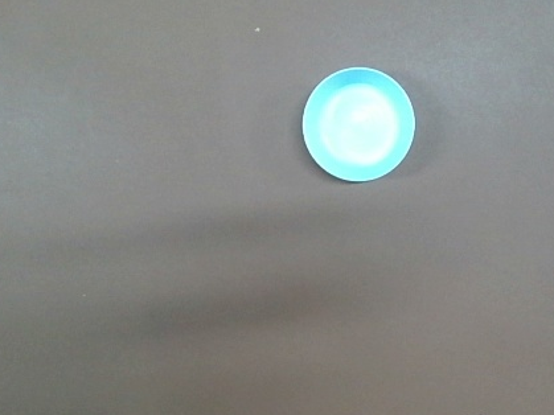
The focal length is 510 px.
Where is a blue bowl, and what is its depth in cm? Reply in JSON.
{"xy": [360, 123], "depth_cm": 58.6}
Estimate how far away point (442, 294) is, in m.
0.625
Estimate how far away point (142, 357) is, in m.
0.658
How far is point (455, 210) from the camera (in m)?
0.604
